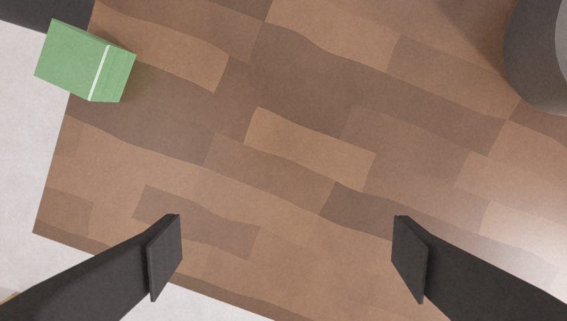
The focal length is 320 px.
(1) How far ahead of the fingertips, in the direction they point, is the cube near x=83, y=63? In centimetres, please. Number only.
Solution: 8.2
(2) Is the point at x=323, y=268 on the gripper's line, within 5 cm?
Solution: no
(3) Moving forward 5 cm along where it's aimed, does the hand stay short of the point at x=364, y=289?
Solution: yes
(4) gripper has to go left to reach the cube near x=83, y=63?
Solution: yes
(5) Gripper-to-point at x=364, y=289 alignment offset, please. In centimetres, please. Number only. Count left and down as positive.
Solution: [-6.7, 10.0]
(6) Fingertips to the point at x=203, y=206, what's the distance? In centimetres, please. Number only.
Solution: 13.9
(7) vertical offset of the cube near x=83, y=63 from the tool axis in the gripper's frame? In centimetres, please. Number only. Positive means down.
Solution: -8.3
